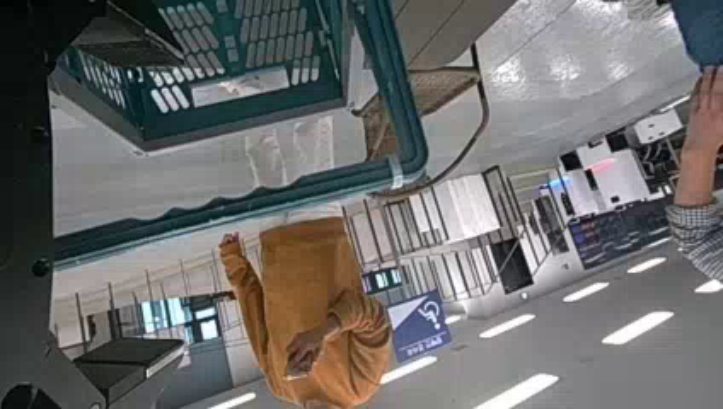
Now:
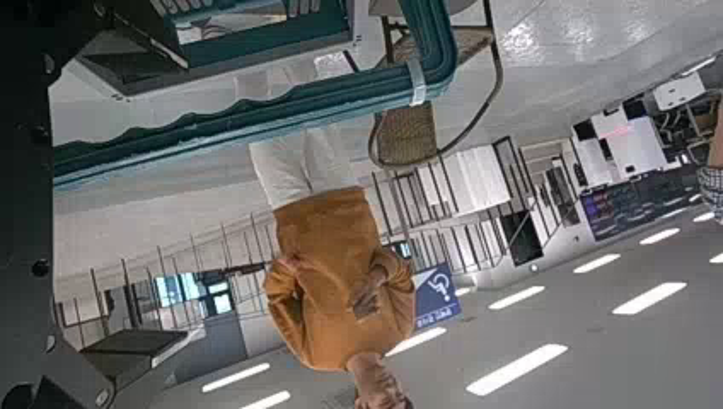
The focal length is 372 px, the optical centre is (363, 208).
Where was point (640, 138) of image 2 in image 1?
[623, 170]
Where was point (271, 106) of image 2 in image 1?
[283, 191]
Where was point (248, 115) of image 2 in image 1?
[264, 198]
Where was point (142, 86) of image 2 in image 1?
[161, 143]
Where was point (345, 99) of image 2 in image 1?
[339, 186]
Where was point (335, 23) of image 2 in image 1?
[332, 90]
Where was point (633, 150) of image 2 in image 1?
[617, 181]
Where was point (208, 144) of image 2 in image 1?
[233, 220]
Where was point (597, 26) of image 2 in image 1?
[578, 65]
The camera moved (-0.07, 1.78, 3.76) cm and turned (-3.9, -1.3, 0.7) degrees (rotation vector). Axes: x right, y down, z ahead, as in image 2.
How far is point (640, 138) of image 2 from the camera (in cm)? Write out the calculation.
Match in image 1: (623, 170)
Lens distortion: small
With the camera's turn undone = (623, 170) rotated by (3.9, 1.3, -0.7) degrees = (638, 140)
Parallax in x = 638 - 640 = -2 px, too small to triangulate
Depth by eye ≈ 509.9 cm
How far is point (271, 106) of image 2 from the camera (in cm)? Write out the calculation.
Match in image 1: (283, 191)
Lens distortion: small
With the camera's turn undone = (283, 191) rotated by (3.9, 1.3, -0.7) degrees = (291, 167)
Parallax in y = 167 - 106 = 61 px
Pixels from centre = 167 - 208 = -41 px
Depth = (focal length · move down - pixels from centre · move ahead) / parallax = (372 · 1.78 - (-41) · 3.76) / 61 = (662.16 - (-154.16)) / 61 = 816.32 / 61 = 13.4 cm
